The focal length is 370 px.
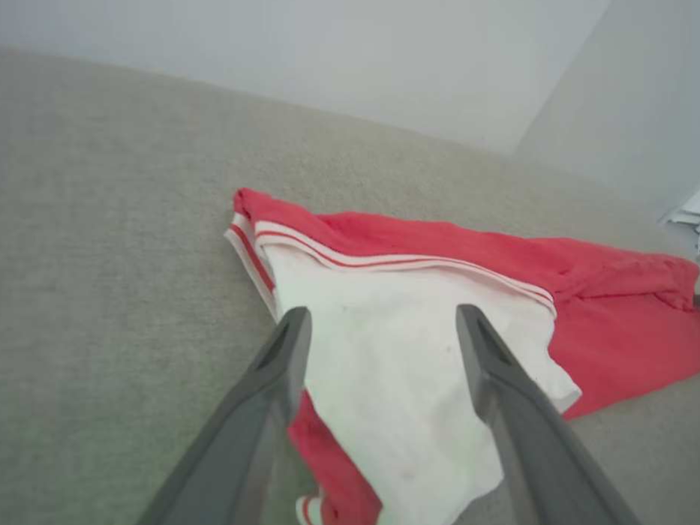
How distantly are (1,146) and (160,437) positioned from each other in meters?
0.202

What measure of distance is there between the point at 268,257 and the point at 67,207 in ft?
0.361

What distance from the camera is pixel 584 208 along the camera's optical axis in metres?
0.411

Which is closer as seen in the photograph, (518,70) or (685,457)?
(685,457)

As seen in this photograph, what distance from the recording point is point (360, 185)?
0.289 m

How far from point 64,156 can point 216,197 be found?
0.090 meters

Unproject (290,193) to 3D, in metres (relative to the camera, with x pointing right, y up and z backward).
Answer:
(-0.040, 0.048, -0.257)

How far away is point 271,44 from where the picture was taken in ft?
1.522

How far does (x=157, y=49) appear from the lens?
43.9cm

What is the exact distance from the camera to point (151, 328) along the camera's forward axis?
0.167 metres

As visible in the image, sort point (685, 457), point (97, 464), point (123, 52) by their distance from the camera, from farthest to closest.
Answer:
point (123, 52) → point (685, 457) → point (97, 464)

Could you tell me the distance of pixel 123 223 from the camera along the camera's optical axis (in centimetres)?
20.2

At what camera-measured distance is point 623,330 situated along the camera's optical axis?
0.262 m

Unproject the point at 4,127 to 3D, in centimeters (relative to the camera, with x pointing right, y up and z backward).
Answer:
(-21.0, 8.2, -23.4)

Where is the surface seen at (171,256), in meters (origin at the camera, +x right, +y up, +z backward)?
(-0.090, 0.003, -0.195)

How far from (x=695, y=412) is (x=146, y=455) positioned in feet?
1.098

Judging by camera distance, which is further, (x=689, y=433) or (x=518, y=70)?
(x=518, y=70)

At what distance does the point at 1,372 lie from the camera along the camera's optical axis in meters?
0.142

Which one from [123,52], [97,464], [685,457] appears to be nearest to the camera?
[97,464]

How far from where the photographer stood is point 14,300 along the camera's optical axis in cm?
16.0

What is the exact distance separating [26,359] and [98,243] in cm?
6.3

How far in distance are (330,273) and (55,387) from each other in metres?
0.119

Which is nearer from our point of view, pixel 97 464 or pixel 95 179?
pixel 97 464
